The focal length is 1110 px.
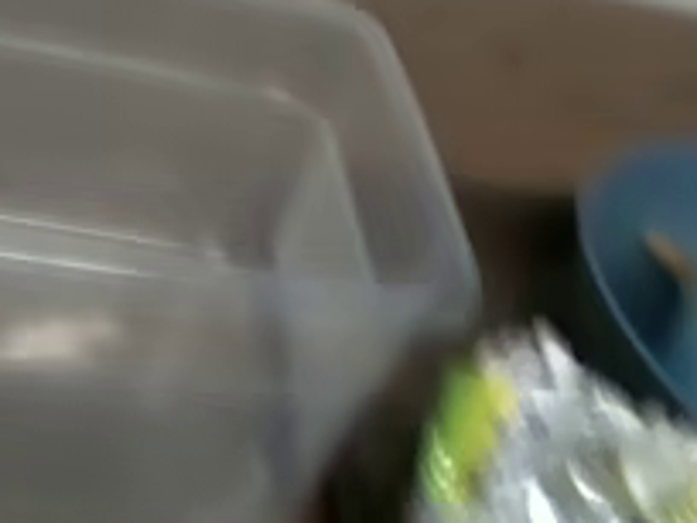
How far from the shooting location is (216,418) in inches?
9.94

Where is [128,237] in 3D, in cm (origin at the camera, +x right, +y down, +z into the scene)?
(-7.2, -0.8, 36.0)

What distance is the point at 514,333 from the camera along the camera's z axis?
394 millimetres

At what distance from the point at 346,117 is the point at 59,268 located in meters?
0.130

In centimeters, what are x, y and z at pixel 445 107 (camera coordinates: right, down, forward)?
(4.3, -6.9, 49.9)

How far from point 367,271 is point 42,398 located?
0.291 ft

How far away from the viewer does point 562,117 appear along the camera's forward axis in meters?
0.529

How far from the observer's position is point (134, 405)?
0.244 meters

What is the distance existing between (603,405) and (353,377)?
0.251 ft

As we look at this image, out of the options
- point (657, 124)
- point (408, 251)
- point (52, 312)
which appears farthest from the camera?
point (657, 124)

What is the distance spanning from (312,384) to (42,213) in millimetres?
142

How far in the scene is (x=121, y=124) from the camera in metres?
0.333

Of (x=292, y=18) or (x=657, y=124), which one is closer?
(x=292, y=18)

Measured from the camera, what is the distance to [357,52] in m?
0.314

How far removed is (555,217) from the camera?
18.10 inches

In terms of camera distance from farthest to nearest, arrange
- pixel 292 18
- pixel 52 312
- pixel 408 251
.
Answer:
pixel 292 18 > pixel 408 251 > pixel 52 312

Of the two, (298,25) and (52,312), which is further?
(298,25)

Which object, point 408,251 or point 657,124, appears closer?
point 408,251

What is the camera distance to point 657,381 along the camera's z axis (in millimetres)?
319

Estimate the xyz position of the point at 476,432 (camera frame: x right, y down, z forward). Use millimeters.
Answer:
(30, 40, 277)

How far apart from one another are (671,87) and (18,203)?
1.243 ft

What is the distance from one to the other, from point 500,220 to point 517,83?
0.392 ft

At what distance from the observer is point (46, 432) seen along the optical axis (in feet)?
0.809
